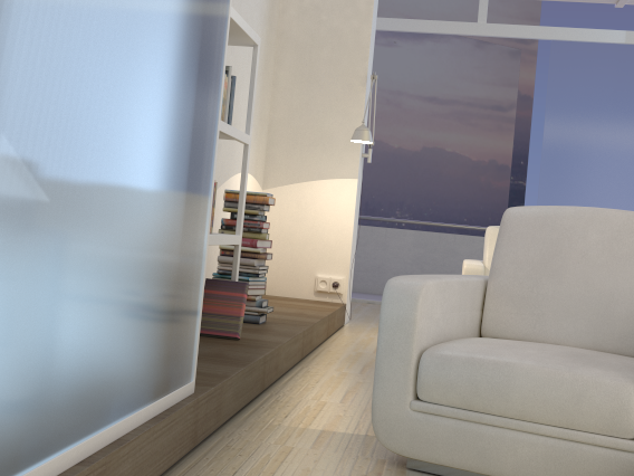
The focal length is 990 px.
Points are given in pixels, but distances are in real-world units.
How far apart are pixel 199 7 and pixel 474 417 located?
55.4 inches

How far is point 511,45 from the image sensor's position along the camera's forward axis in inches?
676

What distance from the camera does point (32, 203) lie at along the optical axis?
1699mm

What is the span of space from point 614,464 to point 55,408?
5.17 feet

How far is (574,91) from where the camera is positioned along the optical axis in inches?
382

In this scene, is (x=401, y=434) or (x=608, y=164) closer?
(x=401, y=434)

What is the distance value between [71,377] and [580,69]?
8.51m

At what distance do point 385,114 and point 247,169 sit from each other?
10.9 meters

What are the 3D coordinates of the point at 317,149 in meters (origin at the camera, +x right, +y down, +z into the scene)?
(0.00, -0.67, 7.40)

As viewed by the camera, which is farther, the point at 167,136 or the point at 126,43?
the point at 167,136

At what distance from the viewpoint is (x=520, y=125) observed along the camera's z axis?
1738cm

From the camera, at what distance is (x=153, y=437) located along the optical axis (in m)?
2.51

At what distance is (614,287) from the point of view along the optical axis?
3320 millimetres

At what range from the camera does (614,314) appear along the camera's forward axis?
3.30 metres

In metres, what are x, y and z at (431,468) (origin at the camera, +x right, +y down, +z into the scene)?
(0.34, 0.68, 3.01)

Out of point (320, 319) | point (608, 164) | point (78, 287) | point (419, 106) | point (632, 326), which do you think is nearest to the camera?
point (78, 287)

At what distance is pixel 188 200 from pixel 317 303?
4.44m

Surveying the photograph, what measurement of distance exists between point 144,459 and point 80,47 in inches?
42.9

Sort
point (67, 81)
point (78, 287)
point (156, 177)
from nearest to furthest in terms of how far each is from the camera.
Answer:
point (67, 81) → point (78, 287) → point (156, 177)

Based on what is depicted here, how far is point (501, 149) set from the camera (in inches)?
654

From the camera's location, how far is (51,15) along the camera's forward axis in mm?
1695

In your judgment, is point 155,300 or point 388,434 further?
point 388,434

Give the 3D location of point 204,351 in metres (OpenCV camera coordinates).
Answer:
(-0.45, 0.45, 3.98)
